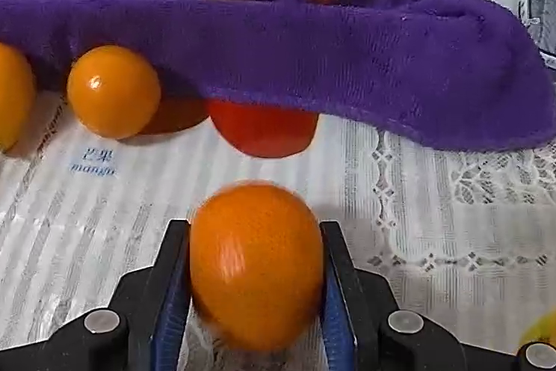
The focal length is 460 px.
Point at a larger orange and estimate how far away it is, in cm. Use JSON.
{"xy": [114, 89], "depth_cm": 14.5}
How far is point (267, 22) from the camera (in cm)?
14.8
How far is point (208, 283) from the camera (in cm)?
9.6
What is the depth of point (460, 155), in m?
0.151
